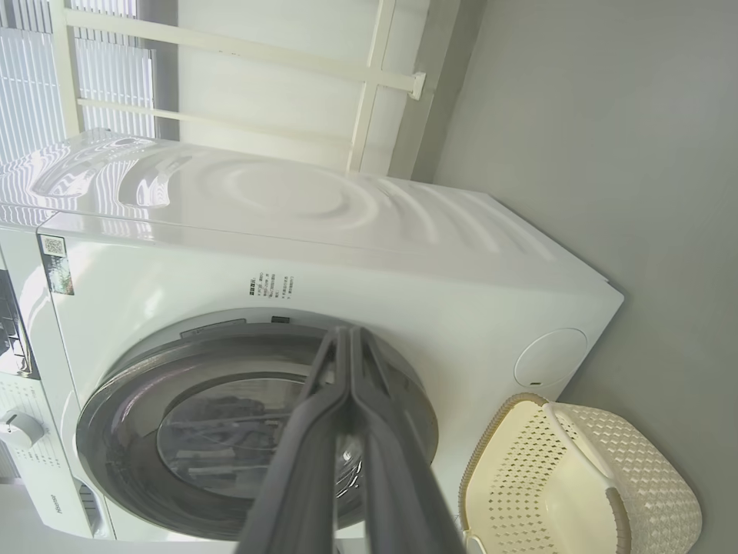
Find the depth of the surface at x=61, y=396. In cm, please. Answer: Around 42.6 cm.
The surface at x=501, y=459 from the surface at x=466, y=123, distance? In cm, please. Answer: Around 84.8 cm.
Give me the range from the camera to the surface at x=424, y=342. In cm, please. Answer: Around 48.9 cm.
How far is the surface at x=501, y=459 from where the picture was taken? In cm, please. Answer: Around 59.5 cm.
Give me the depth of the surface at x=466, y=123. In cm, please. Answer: Around 107.0 cm.
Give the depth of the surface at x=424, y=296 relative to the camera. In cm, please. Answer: Around 45.3 cm.
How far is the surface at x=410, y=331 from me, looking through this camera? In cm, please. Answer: Around 47.5 cm.
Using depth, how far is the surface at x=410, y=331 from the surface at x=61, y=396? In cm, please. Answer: Around 44.6 cm.
